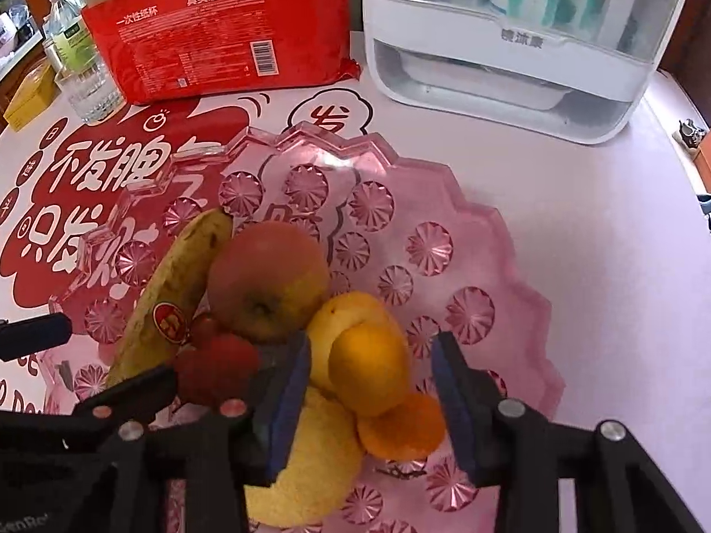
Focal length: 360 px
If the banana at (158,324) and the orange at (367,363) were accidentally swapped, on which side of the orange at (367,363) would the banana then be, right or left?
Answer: right
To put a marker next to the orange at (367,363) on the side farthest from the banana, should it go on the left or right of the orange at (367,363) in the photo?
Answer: right
